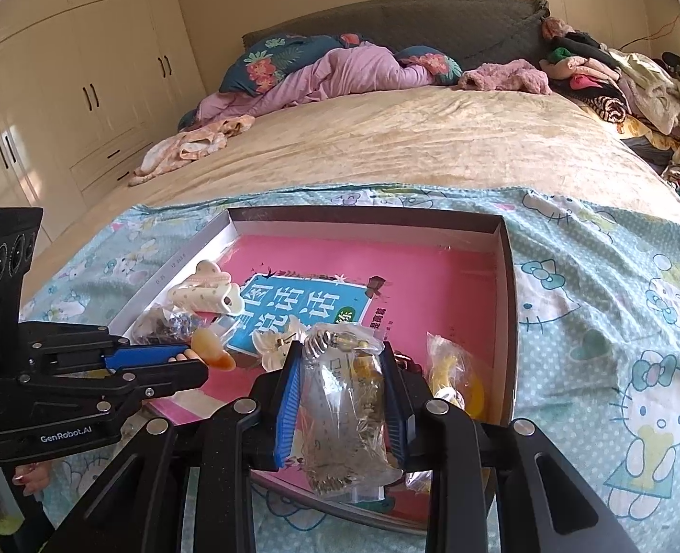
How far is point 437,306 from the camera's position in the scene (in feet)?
0.666

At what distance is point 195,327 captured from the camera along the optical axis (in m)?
0.214

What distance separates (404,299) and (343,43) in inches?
67.82

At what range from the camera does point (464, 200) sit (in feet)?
0.974

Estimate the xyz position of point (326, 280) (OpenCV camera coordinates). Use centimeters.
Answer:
(-1.2, 0.3, 24.5)

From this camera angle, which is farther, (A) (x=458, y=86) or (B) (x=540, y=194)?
(A) (x=458, y=86)

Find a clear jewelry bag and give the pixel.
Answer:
(345, 409)

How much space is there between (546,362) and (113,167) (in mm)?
2523

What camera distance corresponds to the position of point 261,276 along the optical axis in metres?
0.271

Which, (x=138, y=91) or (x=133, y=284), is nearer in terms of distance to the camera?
(x=133, y=284)

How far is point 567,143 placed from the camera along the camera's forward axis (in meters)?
0.425

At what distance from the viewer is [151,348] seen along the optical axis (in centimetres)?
14.6

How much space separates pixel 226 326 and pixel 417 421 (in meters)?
0.184

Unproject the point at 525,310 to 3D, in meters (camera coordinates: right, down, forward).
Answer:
(0.133, 0.025, 0.180)

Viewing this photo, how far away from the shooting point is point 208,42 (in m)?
1.836

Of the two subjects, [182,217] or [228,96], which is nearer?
[182,217]

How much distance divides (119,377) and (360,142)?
54.9cm

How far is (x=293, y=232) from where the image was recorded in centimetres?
30.9
